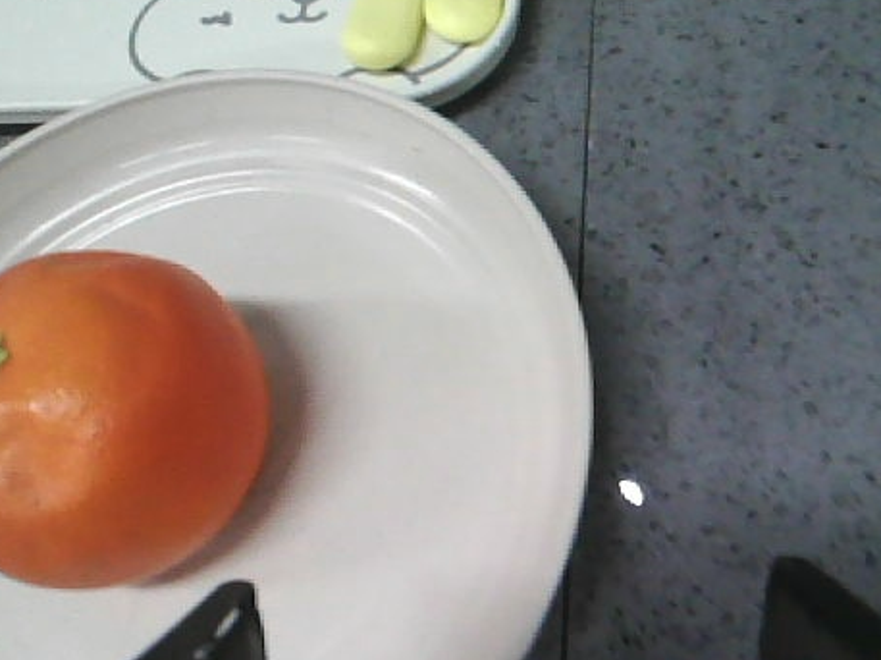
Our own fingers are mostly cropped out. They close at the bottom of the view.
<question>In gripper-forward terms, how far away is the orange seen at x=93, y=402 from the tips, in centimetres? Use a full sentence.</question>
<answer>Projected onto the approach axis, the distance from the fingertips to the orange seen at x=93, y=402 comes to 6.6 centimeters.</answer>
<question>In gripper-forward terms, how far away is the plate seen at x=398, y=278 from the tips, in centimetres? Use a full sentence.</question>
<answer>Projected onto the approach axis, the distance from the fingertips to the plate seen at x=398, y=278 comes to 13.6 centimeters.</answer>
<question>How far do I shift left or right to line up with the plate seen at x=398, y=278, in centimetres? Use a full sentence.</question>
<answer>With respect to the gripper tips, the lateral displacement of the plate seen at x=398, y=278 is 2.9 centimeters left.</answer>
<question>Where does the plate seen at x=398, y=278 lie vertically with respect to the gripper's line of approach, according to the wrist camera, in centimetres? Use a full sentence.</question>
<answer>Seen from the wrist camera, the plate seen at x=398, y=278 sits off the gripper axis vertically, at 1.1 centimeters up.</answer>
